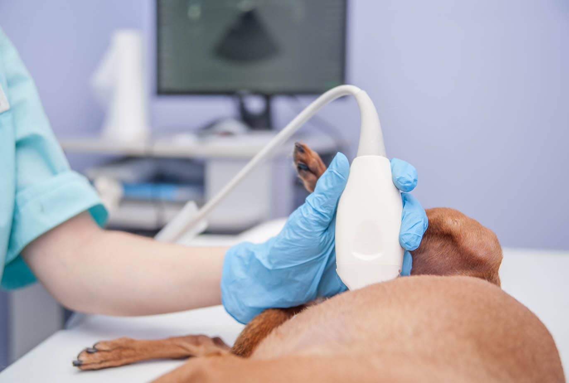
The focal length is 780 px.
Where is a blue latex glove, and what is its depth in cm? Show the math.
Pixel: (308, 248)
Endpoints: (222, 301), (415, 180)
Span in the image = sqrt((415 - 222)^2 + (301 - 180)^2) = 228 px
True span: about 20.8 cm
Distance from the camera = focal length * true span / span in the image = 780 * 20.8 / 228 = 71.2 cm
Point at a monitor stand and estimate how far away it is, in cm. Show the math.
Pixel: (256, 116)
Endpoints: (237, 95), (272, 128)
Span in the image = sqrt((272 - 237)^2 + (128 - 95)^2) = 48 px
True span: about 10.1 cm
Distance from the camera = focal length * true span / span in the image = 780 * 10.1 / 48 = 164.1 cm
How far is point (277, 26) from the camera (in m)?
1.566
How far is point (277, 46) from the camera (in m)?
1.582
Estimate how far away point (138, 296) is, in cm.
75.6
